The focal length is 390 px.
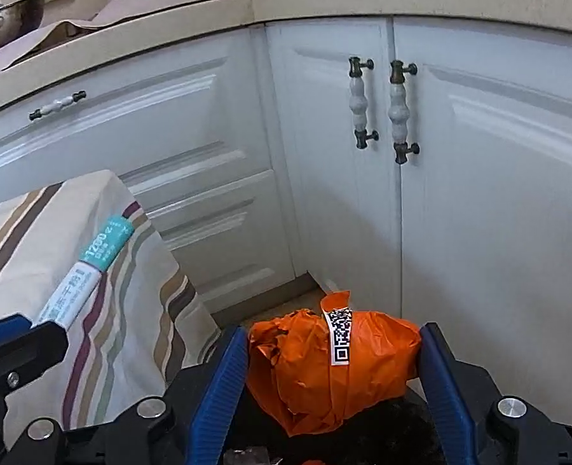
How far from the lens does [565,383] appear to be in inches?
11.79

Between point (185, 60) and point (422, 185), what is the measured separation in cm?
50.4

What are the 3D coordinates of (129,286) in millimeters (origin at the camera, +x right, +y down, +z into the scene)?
(-174, 58, 407)

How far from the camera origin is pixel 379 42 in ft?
1.32

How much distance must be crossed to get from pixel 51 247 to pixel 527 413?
0.35 meters

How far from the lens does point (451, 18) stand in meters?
0.29

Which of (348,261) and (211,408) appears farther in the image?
(348,261)

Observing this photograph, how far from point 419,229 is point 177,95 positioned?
51.1 cm

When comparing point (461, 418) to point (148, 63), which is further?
point (148, 63)

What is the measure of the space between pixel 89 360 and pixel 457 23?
1.383 ft

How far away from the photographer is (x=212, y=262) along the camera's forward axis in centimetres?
91.0

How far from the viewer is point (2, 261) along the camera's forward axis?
30.0cm

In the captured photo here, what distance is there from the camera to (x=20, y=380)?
10.9 cm

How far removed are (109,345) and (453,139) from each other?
381 millimetres

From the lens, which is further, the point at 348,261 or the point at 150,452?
the point at 348,261

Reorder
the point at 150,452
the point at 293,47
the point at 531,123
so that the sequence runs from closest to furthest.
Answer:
the point at 150,452 → the point at 531,123 → the point at 293,47

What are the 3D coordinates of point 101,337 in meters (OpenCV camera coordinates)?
(-0.163, 0.090, 0.308)

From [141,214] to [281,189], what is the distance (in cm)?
44.0

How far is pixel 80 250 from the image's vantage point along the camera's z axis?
318 mm

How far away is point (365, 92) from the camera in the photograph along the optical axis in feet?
1.51

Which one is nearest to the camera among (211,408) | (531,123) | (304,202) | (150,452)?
(150,452)

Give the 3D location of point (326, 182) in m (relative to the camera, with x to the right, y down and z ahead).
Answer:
(0.073, -0.089, 0.697)

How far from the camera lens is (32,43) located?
58.0cm
